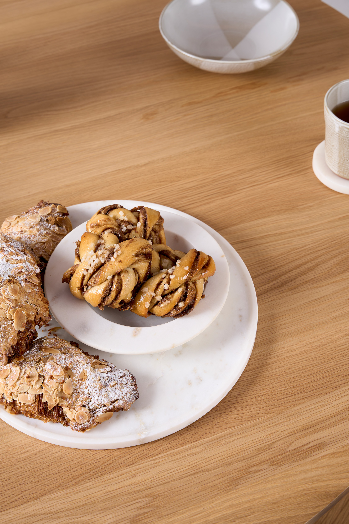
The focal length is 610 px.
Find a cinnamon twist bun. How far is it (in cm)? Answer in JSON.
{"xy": [109, 269], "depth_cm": 63.7}
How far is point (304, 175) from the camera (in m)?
0.88
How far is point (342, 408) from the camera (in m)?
0.64
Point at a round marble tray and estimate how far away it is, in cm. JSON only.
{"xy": [130, 323], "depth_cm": 69.9}
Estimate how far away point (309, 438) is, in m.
0.62
